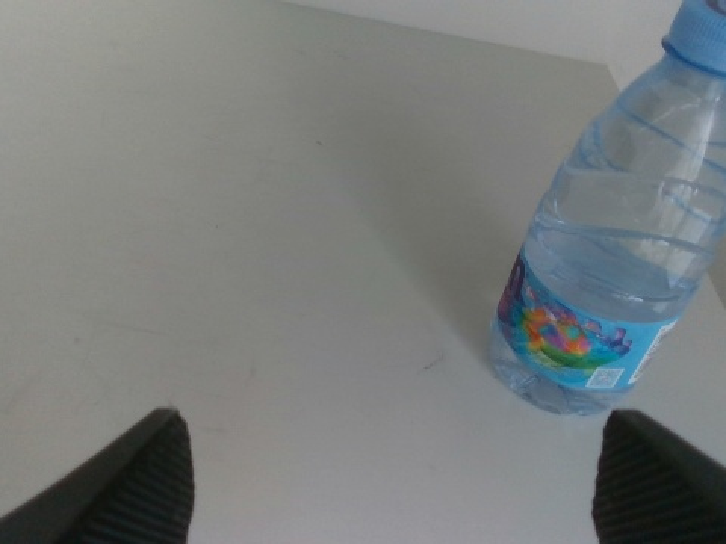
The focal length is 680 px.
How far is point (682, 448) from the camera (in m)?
0.099
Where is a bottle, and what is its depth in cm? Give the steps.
Location: (637, 206)
Edges: (566, 160), (716, 243)
Size in pixels = sqrt((716 - 566)^2 + (243 - 160)^2) = 171 px
True size ≈ 5.7 cm
Distance from the camera = focal length * true size / size in pixels = 680 * 5.7 / 171 = 22.7 cm
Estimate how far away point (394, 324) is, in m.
0.316
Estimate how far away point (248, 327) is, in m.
0.298
